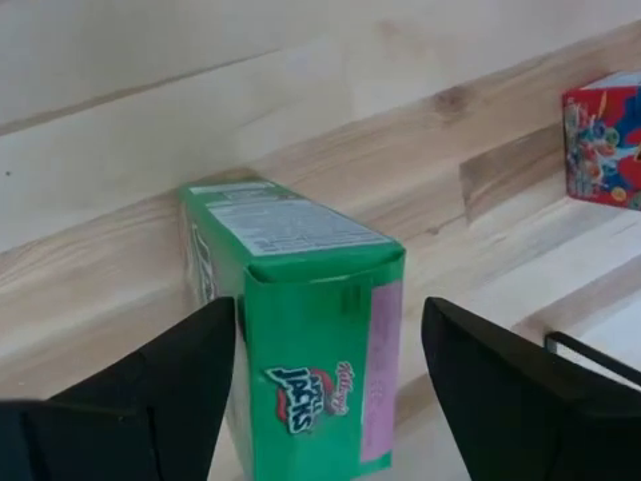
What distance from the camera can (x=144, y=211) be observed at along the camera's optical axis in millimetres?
190

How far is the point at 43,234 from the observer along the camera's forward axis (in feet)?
0.574

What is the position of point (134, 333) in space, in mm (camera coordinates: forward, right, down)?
(202, -91, 45)

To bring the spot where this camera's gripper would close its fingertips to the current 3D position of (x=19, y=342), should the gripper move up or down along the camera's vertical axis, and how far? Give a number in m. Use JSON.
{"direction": "down", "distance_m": 0.026}

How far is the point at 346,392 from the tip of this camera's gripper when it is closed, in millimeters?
20

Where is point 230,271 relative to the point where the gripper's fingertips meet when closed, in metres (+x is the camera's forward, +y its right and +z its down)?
(0.000, -0.026, -0.011)

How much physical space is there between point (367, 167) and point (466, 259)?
98 millimetres

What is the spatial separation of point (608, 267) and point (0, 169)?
0.399 m

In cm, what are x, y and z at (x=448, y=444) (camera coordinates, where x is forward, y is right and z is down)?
(32.6, 9.5, 15.3)

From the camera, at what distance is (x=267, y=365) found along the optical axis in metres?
0.101

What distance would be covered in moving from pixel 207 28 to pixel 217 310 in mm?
142

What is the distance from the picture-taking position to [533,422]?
2.60 inches

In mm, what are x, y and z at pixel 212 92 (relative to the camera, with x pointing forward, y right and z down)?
(190, -49, -66)

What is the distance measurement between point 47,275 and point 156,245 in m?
0.048

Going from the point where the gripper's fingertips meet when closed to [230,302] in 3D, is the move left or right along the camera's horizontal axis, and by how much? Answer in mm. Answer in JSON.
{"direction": "left", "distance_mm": 24}

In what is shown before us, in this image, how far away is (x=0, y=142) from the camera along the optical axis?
16.0cm

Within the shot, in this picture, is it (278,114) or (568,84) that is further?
(568,84)

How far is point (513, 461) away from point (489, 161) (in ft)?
0.742

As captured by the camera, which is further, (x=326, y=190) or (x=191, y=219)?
(x=326, y=190)

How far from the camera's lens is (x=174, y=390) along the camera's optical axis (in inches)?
2.48

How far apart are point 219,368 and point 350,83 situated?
171 millimetres

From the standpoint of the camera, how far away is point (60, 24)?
0.523ft

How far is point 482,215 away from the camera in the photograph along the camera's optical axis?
0.279m

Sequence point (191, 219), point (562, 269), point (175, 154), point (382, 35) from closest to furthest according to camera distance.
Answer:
point (191, 219), point (175, 154), point (382, 35), point (562, 269)

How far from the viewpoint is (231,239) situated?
0.113 meters

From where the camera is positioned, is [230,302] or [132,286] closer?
[230,302]

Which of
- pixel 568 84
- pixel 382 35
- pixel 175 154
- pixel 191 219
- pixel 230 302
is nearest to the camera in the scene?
pixel 230 302
